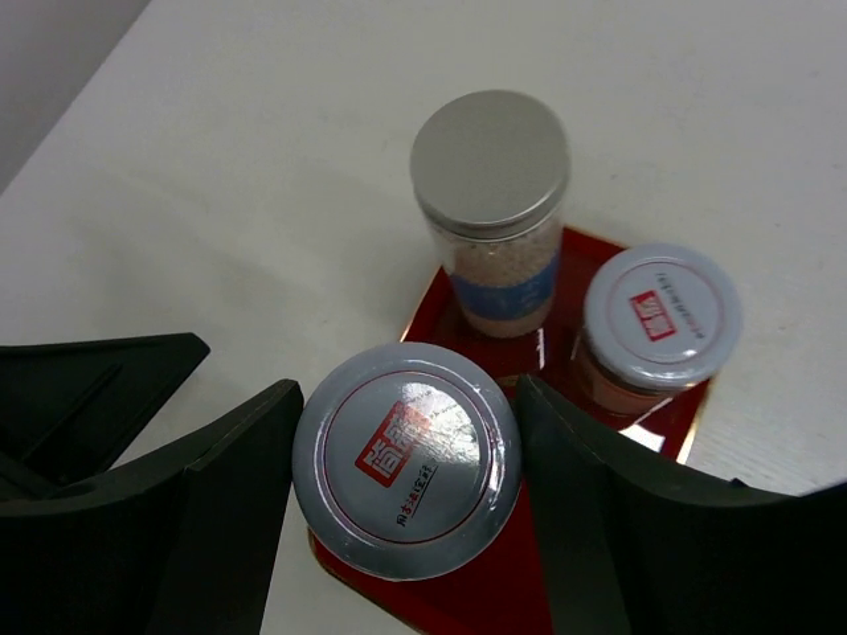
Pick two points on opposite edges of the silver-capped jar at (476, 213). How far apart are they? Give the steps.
Physical span ≈ 5.0 cm
Edge pixels: (424, 213), (559, 213)
Apparent span = 559 - 424 = 135 px
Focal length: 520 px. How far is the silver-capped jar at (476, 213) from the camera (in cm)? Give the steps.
Depth = focal length * physical span / apparent span = 520 * 5.0 / 135 = 19.3 cm
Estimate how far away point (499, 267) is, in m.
0.215
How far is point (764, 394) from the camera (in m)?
0.284
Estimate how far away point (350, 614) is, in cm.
29.1
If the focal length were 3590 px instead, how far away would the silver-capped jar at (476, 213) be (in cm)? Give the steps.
Depth = focal length * physical span / apparent span = 3590 * 5.0 / 135 = 133.0 cm
